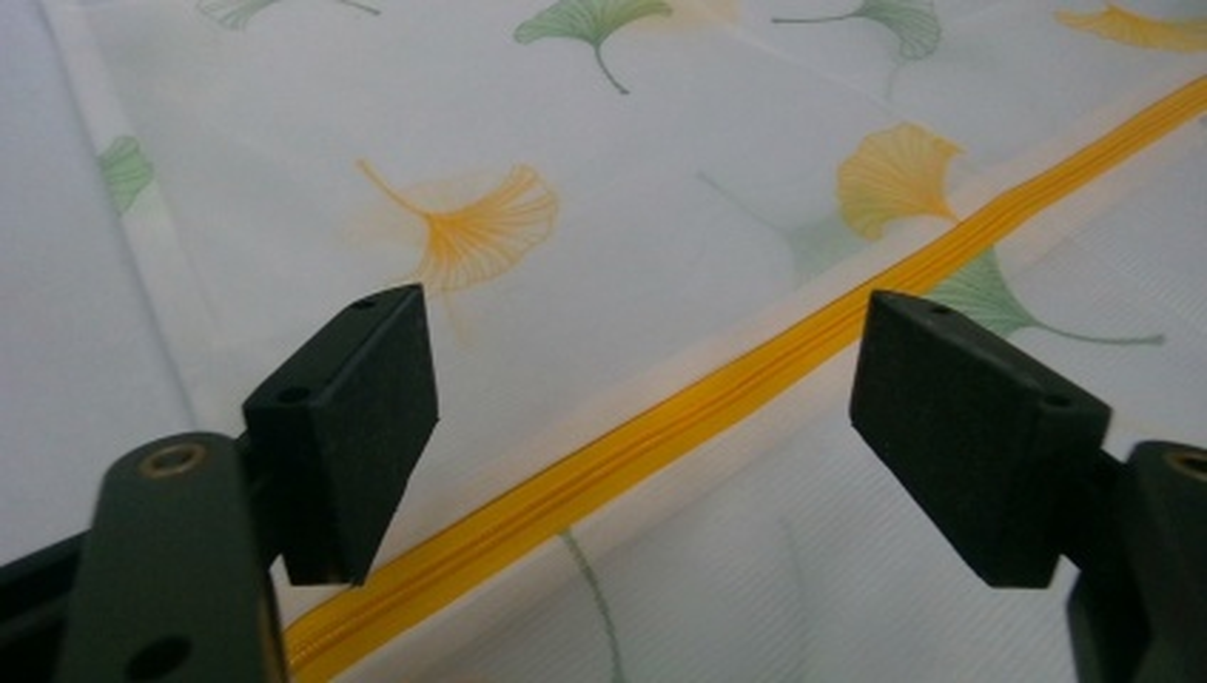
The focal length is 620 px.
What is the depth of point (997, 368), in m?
0.076
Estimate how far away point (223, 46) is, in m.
0.208
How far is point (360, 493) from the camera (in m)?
0.078
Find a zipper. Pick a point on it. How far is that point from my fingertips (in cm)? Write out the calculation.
Where the fingertips would meet: at (659, 352), depth ≈ 11.2 cm
Zipper: at (499, 533), depth ≈ 12.5 cm
Ahead = object depth − fingertip depth = 12.5 − 11.2 = 1.3 cm
Right of the fingertips ≈ -3.1 cm
Down from the fingertips ≈ 3.7 cm
Straight-line distance = √(ahead² + right² + down²) = √(1.3² + (-3.1)² + 3.7²) = 5.0 cm
